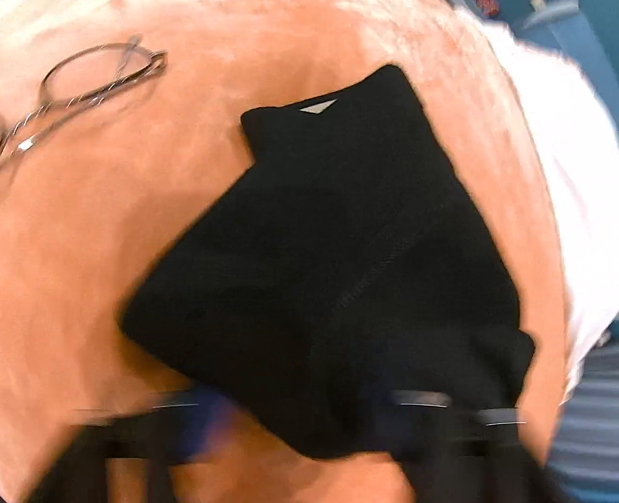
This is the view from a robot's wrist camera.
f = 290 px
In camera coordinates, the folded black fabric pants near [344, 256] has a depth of 137 mm.
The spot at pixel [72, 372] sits 83 mm from the camera.
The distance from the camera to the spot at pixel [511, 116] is 489 mm.
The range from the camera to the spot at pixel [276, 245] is 124 mm.
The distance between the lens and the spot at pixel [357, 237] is 142 mm.
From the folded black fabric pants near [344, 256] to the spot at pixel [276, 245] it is 33 mm.
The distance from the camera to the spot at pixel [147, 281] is 106 mm.
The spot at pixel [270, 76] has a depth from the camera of 152 mm.
